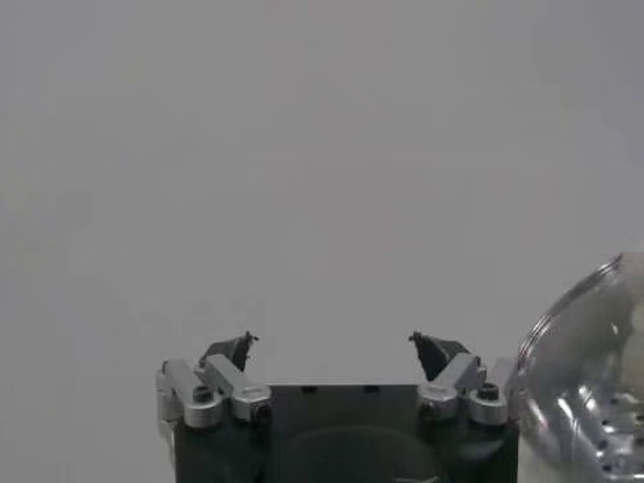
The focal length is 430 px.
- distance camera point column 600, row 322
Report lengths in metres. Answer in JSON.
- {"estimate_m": 0.35}
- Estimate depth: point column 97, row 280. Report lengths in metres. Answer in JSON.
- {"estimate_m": 0.50}
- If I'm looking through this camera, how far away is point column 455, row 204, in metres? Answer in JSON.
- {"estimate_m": 0.54}
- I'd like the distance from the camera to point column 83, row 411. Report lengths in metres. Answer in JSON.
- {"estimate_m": 0.50}
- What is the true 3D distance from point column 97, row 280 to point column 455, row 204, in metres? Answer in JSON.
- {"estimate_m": 0.44}
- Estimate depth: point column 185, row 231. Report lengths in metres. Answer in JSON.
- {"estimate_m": 0.51}
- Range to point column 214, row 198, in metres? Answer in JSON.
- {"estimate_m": 0.51}
